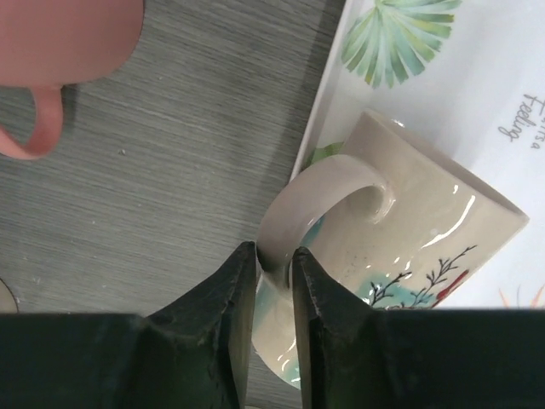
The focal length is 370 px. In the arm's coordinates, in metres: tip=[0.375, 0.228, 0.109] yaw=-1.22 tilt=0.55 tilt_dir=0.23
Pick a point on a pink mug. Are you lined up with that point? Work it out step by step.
Pink mug: pixel (35, 44)
Spot straight below the gripper: (272, 253)
Gap right in the image ≈ -0.082 m
Gap up in the image ≈ 0.078 m
Image right, in the arm's axes = (cos(yaw), sin(yaw)) = (cos(-1.22), sin(-1.22)) = (0.344, -0.939)
Image up, in the arm's axes = (-sin(yaw), cos(yaw)) = (0.939, 0.344)
Move = gap right × image right + gap up × image up = -0.082 × (0.344, -0.939) + 0.078 × (0.939, 0.344) = (0.045, 0.104) m
Target = tip + move = (0.375, 0.228) + (0.045, 0.104) = (0.420, 0.332) m
Distance to move = √(0.045² + 0.104²) = 0.113 m
Lined up (within 0.02 m)? 0.113 ≥ 0.02, so no
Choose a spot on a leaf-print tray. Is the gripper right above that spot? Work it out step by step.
Leaf-print tray: pixel (508, 78)
Spot straight below the gripper: (272, 253)
Gap right in the image ≈ 0.143 m
Gap up in the image ≈ 0.069 m
Image right, in the arm's axes = (cos(yaw), sin(yaw)) = (cos(-1.22), sin(-1.22)) = (0.344, -0.939)
Image up, in the arm's axes = (-sin(yaw), cos(yaw)) = (0.939, 0.344)
Move = gap right × image right + gap up × image up = 0.143 × (0.344, -0.939) + 0.069 × (0.939, 0.344) = (0.114, -0.111) m
Target = tip + move = (0.375, 0.228) + (0.114, -0.111) = (0.489, 0.117) m
Distance to move = √(0.114² + (-0.111)²) = 0.159 m
Lined up (within 0.02 m)? 0.159 ≥ 0.02, so no
